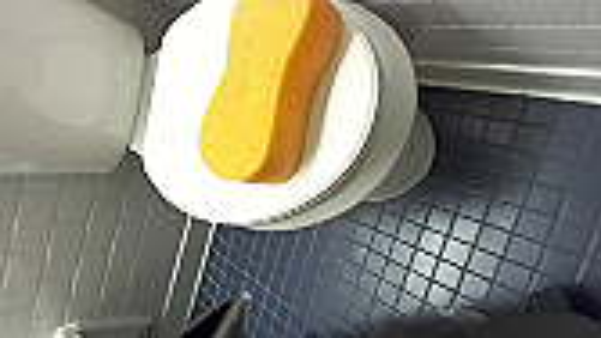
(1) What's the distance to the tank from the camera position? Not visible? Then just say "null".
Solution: Its depth is about 54.3 centimeters.
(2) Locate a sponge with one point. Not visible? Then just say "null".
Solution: (268,84)
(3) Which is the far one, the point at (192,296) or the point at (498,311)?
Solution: That's the point at (192,296).
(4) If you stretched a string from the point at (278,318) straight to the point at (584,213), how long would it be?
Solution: Somewhere around 76.4 centimeters.
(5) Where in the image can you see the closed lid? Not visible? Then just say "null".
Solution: (358,124)
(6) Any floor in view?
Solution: yes
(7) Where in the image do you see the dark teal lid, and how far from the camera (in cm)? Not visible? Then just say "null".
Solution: null
